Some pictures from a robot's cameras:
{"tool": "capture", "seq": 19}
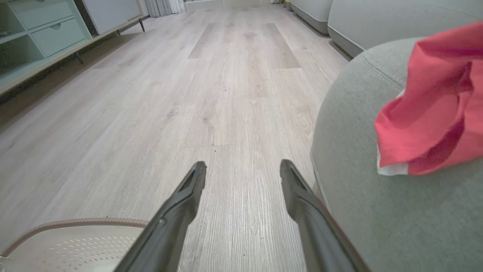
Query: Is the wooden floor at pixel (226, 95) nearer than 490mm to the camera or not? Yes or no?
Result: No
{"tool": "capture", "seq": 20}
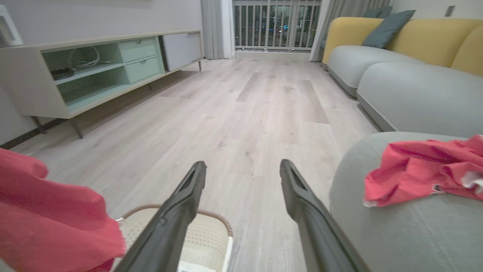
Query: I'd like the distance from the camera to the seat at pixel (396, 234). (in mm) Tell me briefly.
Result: Looks like 283mm.
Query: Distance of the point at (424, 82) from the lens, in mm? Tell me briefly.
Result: Around 892mm.
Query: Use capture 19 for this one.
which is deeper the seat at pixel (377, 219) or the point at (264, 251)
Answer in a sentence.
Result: I think the point at (264, 251).
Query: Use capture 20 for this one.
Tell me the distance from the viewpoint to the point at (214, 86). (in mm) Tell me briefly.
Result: Around 2144mm.
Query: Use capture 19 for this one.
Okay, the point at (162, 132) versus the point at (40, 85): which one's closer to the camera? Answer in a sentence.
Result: The point at (162, 132) is nearer the lens.
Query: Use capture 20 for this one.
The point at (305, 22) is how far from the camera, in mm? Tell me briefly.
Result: Close to 3777mm.
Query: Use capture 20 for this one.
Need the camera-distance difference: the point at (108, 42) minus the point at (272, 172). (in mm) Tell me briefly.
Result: About 339mm.
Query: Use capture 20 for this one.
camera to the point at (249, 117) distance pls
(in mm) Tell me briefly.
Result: Approximately 1401mm.
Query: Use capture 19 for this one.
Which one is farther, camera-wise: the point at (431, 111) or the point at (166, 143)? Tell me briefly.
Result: The point at (166, 143).
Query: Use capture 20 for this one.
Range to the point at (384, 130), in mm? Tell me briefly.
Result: Maybe 1110mm.
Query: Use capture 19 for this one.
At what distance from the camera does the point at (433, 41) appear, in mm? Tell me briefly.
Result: Around 152mm.
